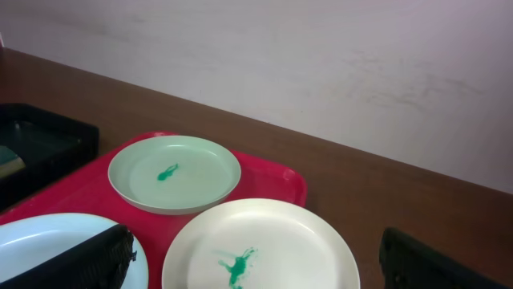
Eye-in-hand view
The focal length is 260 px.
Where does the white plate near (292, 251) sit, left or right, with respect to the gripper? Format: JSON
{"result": "right"}
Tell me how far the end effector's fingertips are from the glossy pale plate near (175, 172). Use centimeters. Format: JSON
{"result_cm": 33.4}
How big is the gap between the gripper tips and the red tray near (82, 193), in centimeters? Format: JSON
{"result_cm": 32.5}
